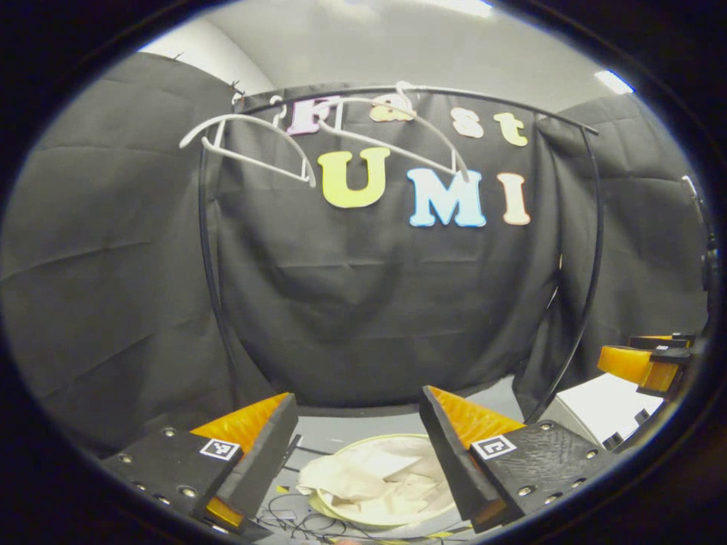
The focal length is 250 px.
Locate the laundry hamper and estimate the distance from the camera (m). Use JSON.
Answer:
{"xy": [356, 447], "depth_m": 0.399}

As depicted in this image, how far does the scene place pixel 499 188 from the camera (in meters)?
0.843

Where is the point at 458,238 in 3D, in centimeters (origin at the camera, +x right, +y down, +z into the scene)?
(38.0, -15.3, 90.5)

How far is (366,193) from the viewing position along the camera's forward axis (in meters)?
0.896

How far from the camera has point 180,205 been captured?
0.722m

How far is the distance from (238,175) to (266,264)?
466mm

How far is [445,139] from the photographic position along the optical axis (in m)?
0.823

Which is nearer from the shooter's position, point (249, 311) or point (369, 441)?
point (369, 441)

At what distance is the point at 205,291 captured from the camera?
2.919ft

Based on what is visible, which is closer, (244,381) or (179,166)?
(179,166)

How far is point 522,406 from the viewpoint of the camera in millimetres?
1094

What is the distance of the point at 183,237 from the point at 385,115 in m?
1.026

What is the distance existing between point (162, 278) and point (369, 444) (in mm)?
901

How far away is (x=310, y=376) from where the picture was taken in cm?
108.0

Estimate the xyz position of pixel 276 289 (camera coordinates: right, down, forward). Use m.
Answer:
(-0.361, 0.080, 0.960)

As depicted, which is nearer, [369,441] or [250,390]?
[369,441]

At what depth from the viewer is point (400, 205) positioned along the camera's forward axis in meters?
0.900

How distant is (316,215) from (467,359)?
3.401 feet
